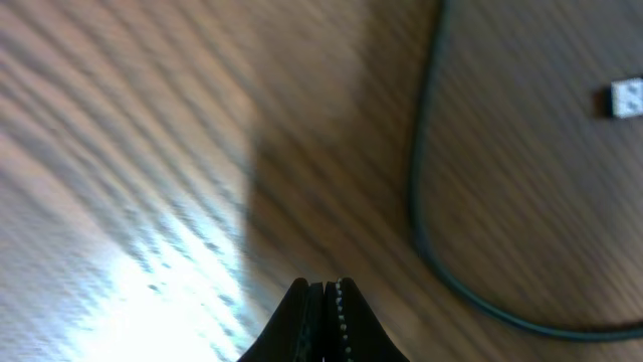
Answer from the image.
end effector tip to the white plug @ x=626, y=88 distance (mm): 136
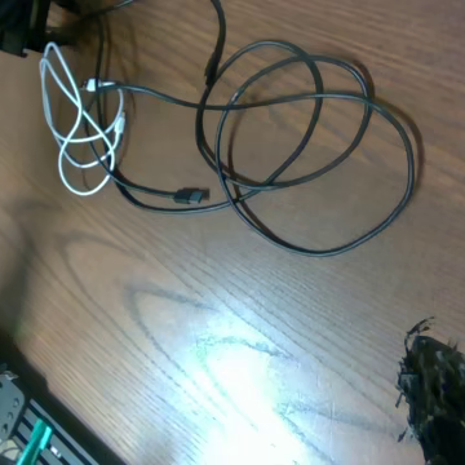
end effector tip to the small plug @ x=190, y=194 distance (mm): 336
